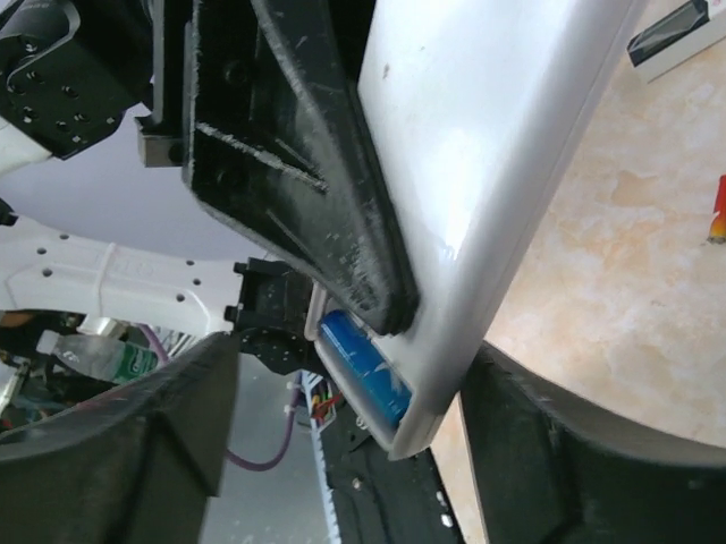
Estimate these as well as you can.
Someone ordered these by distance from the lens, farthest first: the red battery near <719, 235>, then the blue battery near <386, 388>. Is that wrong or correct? correct
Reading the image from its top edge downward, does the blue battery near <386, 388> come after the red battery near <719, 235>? yes
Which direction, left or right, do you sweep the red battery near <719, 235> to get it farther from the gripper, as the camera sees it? right
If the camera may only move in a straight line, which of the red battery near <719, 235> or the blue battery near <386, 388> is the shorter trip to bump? the blue battery
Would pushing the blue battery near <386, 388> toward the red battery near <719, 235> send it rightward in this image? yes
